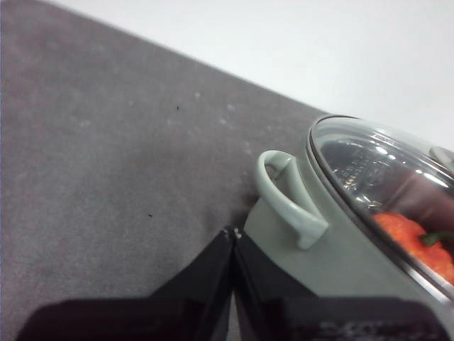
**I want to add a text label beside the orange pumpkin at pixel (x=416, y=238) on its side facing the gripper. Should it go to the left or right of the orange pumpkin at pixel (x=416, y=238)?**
left

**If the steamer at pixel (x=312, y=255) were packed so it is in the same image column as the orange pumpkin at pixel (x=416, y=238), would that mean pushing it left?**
no

